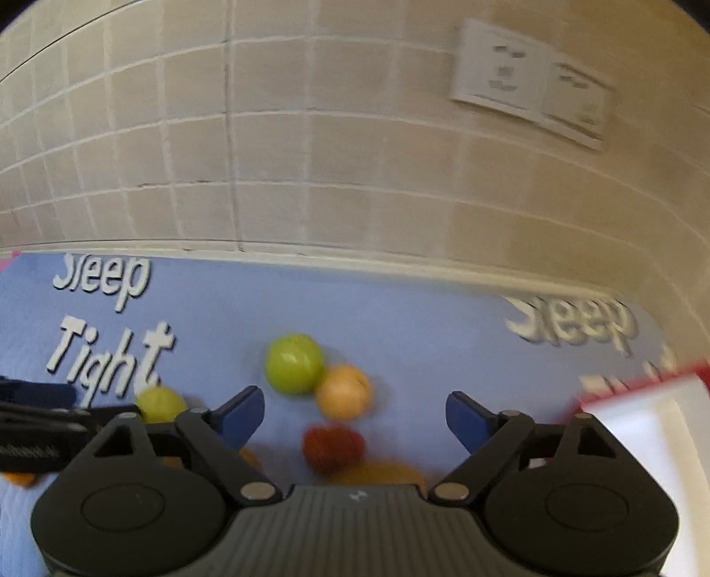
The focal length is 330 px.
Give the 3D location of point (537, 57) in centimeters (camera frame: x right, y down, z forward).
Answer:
(16.2, -22.8, 19.6)

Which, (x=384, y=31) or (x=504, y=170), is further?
(x=504, y=170)

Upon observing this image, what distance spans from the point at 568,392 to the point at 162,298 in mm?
437

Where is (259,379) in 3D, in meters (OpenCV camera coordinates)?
(-0.083, 0.058, 0.265)

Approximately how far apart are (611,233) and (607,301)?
0.286ft

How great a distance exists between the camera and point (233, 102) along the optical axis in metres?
0.250

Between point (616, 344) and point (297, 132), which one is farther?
point (616, 344)

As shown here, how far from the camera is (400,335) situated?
1.024ft

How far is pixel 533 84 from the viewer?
0.216 m

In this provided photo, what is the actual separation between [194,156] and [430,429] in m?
0.346

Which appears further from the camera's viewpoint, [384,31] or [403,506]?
[384,31]

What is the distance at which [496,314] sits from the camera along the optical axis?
1.115ft

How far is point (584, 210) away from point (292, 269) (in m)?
0.349

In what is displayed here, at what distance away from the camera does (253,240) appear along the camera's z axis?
0.360 metres

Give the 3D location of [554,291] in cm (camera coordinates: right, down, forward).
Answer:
(25.1, -2.4, 36.5)

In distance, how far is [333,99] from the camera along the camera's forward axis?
9.89 inches

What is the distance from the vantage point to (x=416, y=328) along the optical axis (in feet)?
1.048

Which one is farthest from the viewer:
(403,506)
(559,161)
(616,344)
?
(616,344)

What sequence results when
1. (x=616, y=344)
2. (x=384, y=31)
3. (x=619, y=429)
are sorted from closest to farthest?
(x=384, y=31) < (x=619, y=429) < (x=616, y=344)

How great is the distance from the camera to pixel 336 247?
362mm

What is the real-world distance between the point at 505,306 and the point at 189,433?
0.349 m

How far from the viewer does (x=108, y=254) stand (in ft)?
1.102

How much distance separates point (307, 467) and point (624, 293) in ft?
1.534
